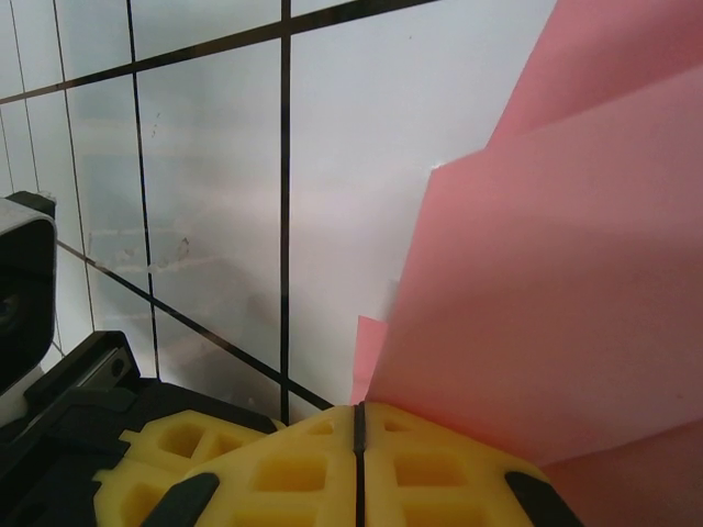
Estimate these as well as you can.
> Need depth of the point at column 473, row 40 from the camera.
7.7 cm or so.
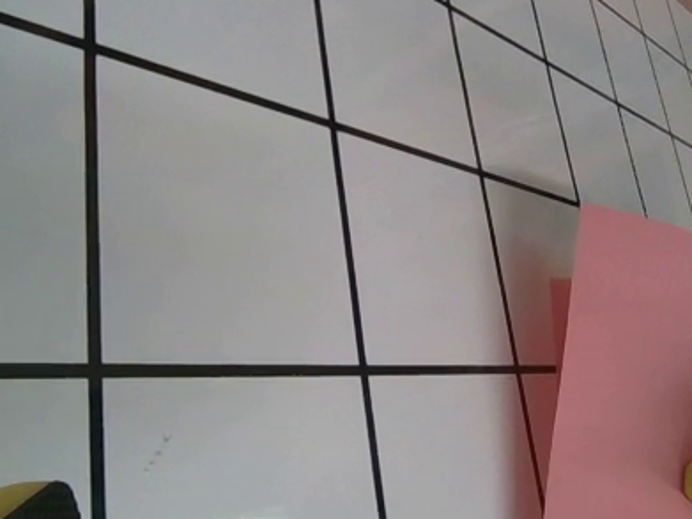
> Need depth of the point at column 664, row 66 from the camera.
62.4 cm or so.
